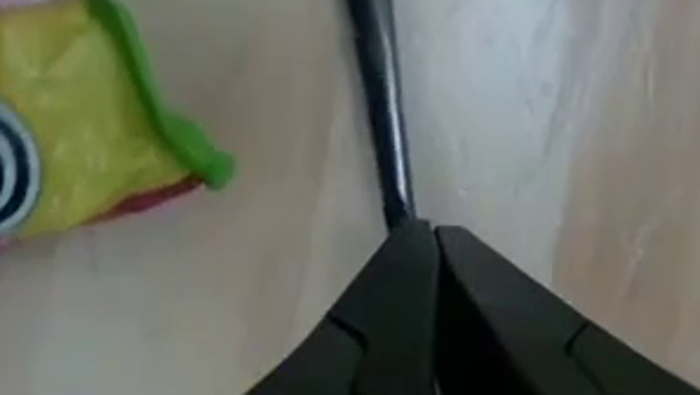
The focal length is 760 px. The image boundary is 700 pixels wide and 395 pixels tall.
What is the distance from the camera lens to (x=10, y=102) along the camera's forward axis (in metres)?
0.106

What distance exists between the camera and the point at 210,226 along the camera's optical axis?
0.136m

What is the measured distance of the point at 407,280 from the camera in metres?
0.086

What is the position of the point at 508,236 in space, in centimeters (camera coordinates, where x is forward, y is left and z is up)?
(14.0, -2.9, -0.7)

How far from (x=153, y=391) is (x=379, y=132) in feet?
0.199

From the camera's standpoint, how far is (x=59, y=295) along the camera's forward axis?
5.36 inches

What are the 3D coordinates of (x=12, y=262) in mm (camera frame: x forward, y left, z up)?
(135, 58, -11)

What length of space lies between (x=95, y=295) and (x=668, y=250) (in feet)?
0.341

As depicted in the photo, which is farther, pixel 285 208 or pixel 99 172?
pixel 285 208

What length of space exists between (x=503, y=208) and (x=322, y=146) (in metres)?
0.035

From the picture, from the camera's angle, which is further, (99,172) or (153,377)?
(153,377)

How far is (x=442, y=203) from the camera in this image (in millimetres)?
138

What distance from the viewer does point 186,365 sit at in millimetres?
139

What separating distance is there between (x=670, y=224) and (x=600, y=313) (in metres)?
0.021

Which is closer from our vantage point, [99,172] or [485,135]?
[99,172]

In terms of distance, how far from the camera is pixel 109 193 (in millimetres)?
115

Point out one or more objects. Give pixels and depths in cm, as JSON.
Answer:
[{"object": "thin black strip", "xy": [393, 179], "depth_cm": 13.6}]

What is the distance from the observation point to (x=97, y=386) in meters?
0.139
